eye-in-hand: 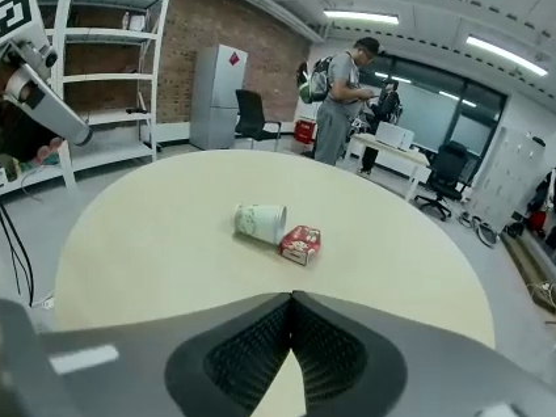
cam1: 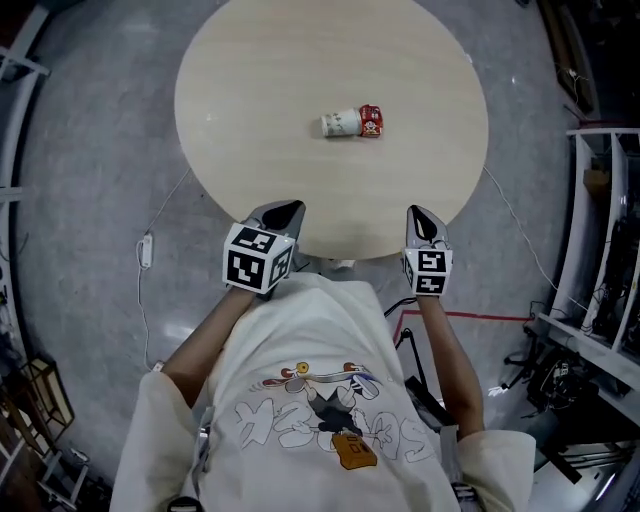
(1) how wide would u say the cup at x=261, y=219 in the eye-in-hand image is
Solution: About 64 millimeters
